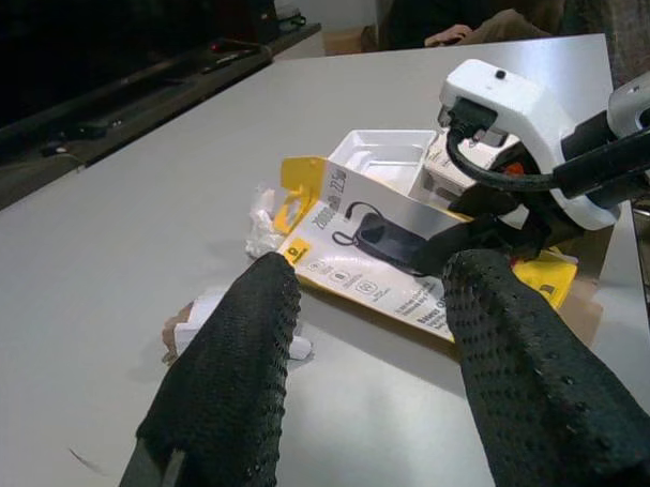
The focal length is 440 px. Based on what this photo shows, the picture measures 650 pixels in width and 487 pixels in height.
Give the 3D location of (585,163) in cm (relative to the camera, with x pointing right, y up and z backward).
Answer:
(11.4, 3.5, -19.0)

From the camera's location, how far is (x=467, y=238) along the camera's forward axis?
0.27 m

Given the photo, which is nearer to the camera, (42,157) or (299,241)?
(299,241)

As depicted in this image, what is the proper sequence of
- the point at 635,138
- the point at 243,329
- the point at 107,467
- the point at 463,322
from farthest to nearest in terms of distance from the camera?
the point at 107,467 > the point at 635,138 > the point at 463,322 > the point at 243,329

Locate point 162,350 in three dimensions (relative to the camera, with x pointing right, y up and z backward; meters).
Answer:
(-0.115, -0.075, -0.310)

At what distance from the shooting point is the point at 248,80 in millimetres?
909

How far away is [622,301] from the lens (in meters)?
0.26

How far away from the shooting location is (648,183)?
195mm

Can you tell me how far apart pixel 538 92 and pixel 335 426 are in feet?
0.67

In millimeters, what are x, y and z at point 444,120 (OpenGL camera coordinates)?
(64, 66, -233)

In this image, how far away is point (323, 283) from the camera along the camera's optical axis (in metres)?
0.29

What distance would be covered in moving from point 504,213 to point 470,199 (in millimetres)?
25

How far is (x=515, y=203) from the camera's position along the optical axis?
0.26 meters

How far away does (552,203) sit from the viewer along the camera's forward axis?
0.24 meters

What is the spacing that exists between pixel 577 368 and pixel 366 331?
0.23m

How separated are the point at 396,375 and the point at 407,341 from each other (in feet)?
0.08

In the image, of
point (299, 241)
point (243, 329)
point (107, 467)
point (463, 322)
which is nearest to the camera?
point (243, 329)

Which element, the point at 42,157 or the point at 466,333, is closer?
the point at 466,333

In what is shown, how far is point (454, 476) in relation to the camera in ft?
0.67

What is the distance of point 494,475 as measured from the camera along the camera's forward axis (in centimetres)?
7.3

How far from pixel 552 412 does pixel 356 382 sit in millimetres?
207

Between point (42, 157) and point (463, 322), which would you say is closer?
point (463, 322)

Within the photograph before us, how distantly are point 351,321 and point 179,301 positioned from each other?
0.15 meters
